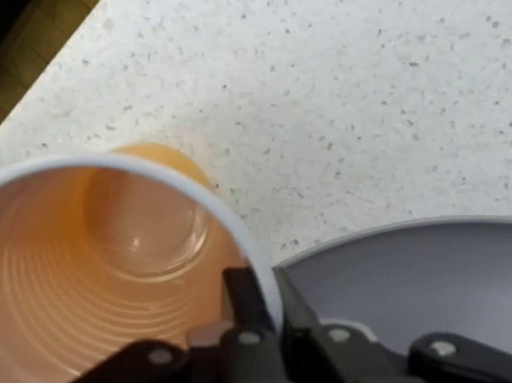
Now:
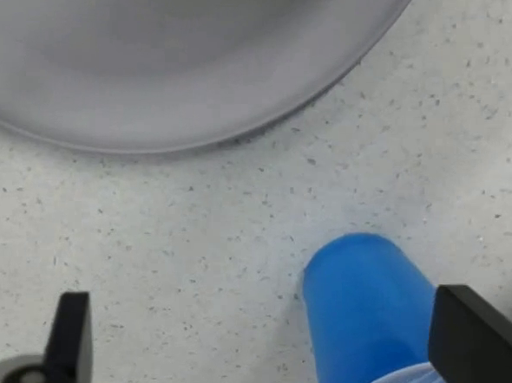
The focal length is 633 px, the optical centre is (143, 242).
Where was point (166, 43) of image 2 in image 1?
out of view
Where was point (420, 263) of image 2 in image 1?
out of view
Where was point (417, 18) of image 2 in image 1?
out of view
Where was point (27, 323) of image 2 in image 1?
out of view
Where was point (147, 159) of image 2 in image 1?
out of view
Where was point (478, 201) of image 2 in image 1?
out of view
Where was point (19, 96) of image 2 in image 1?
out of view
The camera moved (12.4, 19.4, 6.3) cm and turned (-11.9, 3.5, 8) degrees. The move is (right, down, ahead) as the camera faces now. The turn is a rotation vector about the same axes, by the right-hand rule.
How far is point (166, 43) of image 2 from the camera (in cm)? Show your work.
Match in image 1: out of view, so can't triangulate
Depth ≈ 28.8 cm
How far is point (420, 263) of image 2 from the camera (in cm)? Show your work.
Match in image 1: out of view, so can't triangulate
Depth ≈ 35.2 cm
